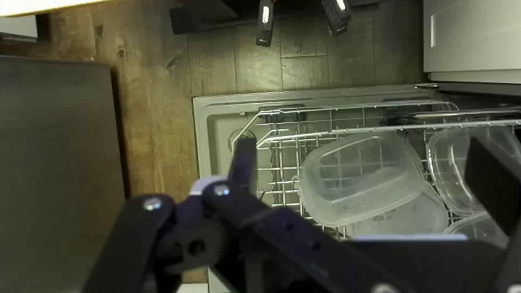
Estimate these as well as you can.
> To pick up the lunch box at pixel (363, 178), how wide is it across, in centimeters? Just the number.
15.0
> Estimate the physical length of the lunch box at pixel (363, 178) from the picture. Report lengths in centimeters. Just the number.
21.8
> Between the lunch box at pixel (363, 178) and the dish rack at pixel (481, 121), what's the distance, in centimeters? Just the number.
21.7
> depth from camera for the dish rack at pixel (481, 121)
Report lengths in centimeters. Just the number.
64.8
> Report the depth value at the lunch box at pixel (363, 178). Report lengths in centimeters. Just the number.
66.7
